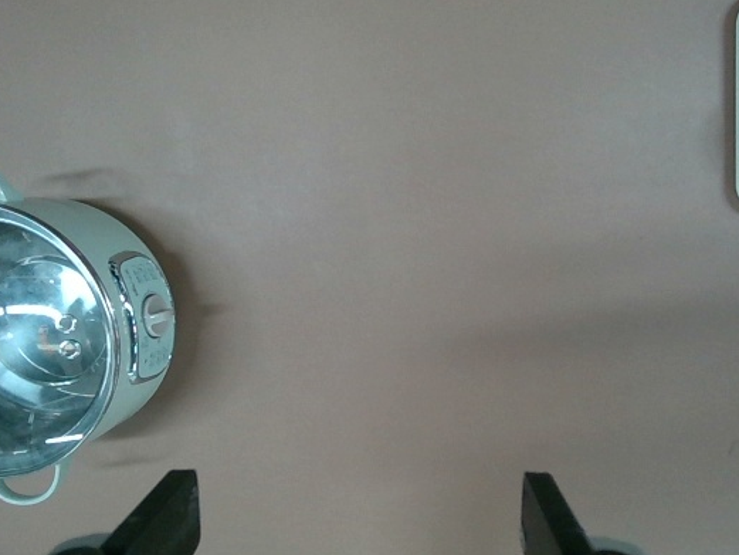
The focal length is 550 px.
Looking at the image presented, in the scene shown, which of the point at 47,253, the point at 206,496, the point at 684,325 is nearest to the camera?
the point at 47,253

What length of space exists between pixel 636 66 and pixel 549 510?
552 mm

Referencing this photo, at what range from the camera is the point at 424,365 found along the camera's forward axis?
59.3cm

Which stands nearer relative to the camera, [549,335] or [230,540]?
[549,335]

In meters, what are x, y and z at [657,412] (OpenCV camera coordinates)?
(0.316, 0.148, 0.582)

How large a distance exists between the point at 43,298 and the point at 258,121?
0.27 m

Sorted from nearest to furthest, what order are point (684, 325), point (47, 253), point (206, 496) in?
point (47, 253) → point (684, 325) → point (206, 496)

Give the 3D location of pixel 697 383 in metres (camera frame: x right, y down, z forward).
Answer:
(0.357, 0.116, 0.576)

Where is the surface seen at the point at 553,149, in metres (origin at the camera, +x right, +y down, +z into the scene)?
(0.190, -0.132, 0.562)

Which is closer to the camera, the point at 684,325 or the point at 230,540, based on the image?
the point at 684,325

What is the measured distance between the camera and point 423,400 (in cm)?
59.7

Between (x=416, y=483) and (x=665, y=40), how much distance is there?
534mm

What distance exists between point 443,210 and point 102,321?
337mm

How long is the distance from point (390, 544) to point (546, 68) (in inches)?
21.37

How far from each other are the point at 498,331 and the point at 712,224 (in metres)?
0.25

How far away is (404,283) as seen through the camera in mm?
586

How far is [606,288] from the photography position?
0.57 meters

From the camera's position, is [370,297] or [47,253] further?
[370,297]

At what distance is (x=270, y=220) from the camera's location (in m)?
0.59

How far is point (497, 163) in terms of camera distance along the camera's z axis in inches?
22.32

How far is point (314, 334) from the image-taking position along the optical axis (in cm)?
59.8

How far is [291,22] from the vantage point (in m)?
0.57

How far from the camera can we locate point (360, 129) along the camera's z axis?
57.3 cm
